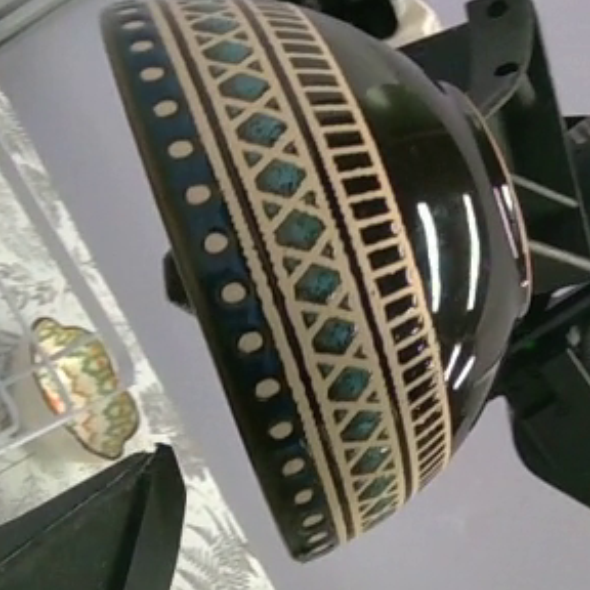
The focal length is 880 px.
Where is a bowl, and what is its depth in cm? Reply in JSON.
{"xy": [328, 175], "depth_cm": 13.0}
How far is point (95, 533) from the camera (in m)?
0.108
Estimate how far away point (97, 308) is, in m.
0.672
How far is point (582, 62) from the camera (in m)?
0.733
